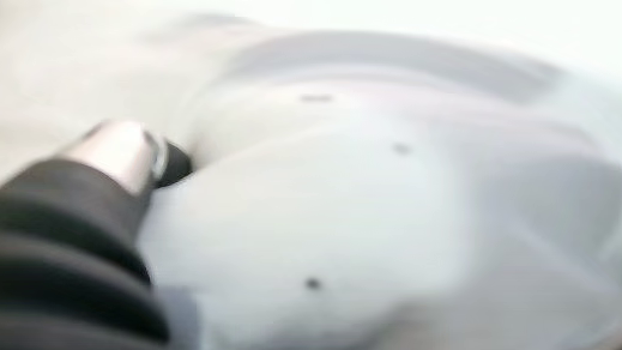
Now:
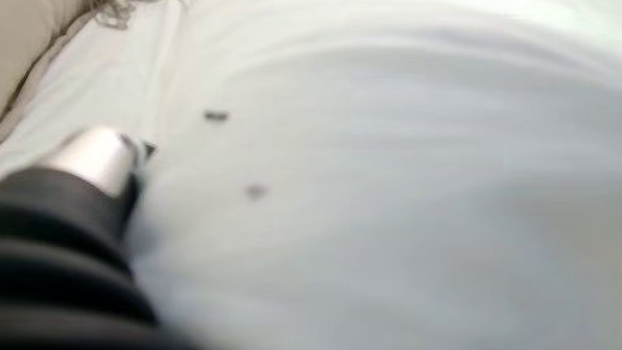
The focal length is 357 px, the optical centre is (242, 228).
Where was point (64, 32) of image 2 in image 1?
out of view
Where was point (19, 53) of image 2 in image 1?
out of view
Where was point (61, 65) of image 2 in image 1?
out of view
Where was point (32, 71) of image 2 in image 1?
out of view
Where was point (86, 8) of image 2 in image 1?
out of view
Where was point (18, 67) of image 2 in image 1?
out of view
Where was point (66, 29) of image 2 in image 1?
out of view
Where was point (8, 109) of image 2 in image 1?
out of view
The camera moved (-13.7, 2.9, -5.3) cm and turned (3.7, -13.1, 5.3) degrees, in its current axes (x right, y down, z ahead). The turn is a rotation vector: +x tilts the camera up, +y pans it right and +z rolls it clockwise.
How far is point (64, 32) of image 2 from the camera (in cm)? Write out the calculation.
In image 1: out of view, so can't triangulate
Depth ≈ 72.0 cm
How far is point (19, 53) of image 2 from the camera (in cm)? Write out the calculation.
In image 1: out of view, so can't triangulate
Depth ≈ 60.9 cm
